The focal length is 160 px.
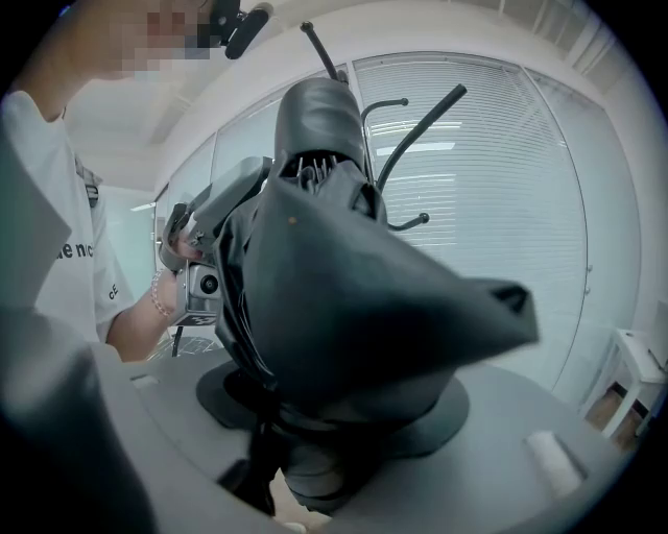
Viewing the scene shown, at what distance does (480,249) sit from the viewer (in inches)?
22.85

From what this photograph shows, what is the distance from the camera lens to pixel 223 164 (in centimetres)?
109.1

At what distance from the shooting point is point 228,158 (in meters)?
1.071

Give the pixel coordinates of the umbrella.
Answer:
(344,304)
